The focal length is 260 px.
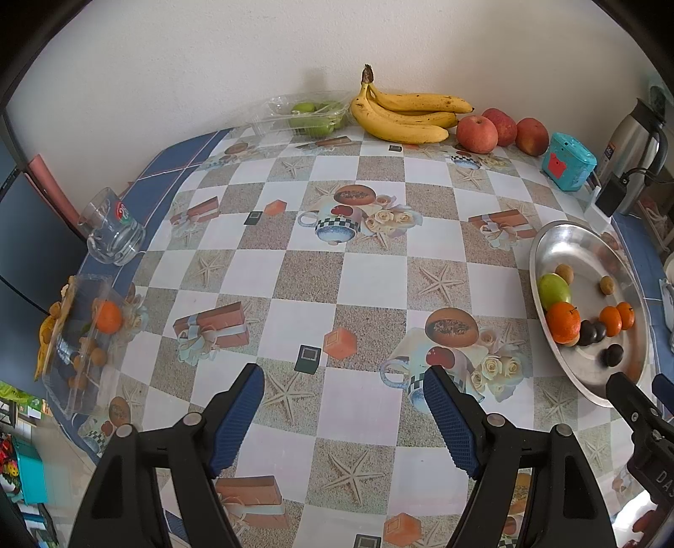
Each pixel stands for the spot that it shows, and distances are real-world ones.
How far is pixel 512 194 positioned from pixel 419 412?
326mm

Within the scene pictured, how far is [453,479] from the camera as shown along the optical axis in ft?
0.53

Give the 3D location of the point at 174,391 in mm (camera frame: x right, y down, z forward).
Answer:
(-177, 100, 220)

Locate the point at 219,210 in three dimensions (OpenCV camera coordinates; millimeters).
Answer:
(-179, -126, 335)

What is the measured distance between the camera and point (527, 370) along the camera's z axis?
0.642ft

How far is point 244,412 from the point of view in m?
0.09

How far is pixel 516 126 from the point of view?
1.073ft

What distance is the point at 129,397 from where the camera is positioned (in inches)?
8.53

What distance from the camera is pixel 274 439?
0.638ft

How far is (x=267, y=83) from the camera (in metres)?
0.40

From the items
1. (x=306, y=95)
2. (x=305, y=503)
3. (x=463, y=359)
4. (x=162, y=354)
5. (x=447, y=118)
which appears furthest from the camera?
(x=306, y=95)

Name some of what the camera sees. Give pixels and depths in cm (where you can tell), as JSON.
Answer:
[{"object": "glass mug", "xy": [112, 230]}, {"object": "steel plate", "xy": [560, 240], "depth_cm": 24.0}]

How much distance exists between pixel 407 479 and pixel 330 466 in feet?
0.21

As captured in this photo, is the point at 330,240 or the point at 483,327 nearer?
the point at 483,327

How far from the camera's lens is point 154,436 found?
6.1 cm

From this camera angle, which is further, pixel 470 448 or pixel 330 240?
pixel 330 240

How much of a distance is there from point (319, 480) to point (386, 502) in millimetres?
58

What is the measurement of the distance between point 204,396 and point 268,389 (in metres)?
0.07
